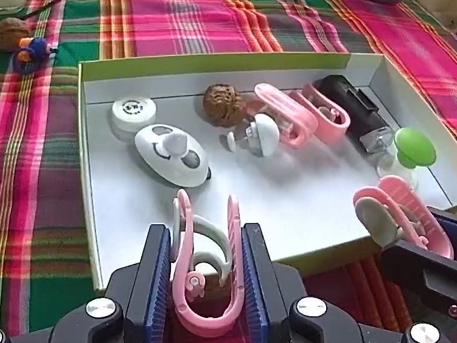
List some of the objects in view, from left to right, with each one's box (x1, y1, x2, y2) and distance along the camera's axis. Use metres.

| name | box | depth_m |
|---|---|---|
| small blue toy | [13, 37, 57, 75] | 0.257 |
| green push pin | [394, 127, 437, 169] | 0.213 |

